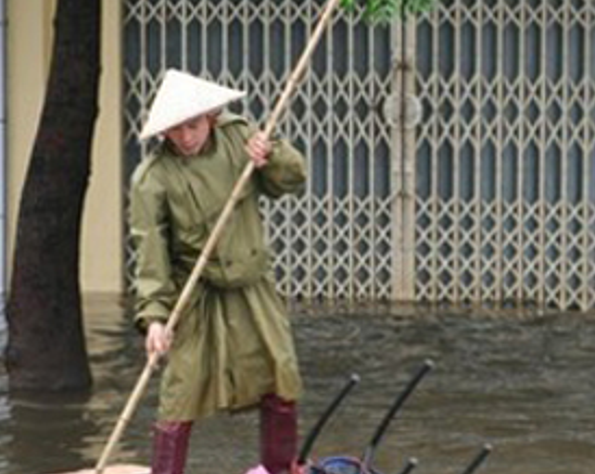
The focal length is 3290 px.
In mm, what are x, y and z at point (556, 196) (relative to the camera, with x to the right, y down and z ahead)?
(1443, -223, 18266)

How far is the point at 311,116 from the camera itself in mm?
18527

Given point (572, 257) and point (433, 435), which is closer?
point (433, 435)

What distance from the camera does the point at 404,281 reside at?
60.6ft

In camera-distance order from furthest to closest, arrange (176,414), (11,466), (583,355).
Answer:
(583,355) → (11,466) → (176,414)

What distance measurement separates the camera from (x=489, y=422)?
14.2m

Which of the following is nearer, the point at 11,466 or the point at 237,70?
the point at 11,466

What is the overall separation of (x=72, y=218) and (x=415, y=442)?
219 centimetres

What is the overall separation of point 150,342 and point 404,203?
7883 millimetres

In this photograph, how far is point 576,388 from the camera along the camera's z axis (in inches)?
602

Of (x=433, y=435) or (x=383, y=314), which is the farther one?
(x=383, y=314)

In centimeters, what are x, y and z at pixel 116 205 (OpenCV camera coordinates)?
(-104, -18, 1886)

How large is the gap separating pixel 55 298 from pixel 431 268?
3983 millimetres

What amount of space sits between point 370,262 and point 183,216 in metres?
7.76

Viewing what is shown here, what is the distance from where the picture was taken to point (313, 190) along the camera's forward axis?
18.7m

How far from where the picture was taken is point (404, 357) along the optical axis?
16360mm

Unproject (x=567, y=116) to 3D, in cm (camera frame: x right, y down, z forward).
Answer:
(149, -67, 1813)

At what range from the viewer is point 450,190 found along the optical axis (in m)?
18.5

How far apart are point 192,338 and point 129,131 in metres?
8.07

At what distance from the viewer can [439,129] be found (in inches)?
725

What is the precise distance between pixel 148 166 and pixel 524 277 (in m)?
7.62

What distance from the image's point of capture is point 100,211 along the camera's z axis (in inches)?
745

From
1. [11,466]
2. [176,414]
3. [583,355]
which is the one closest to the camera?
[176,414]
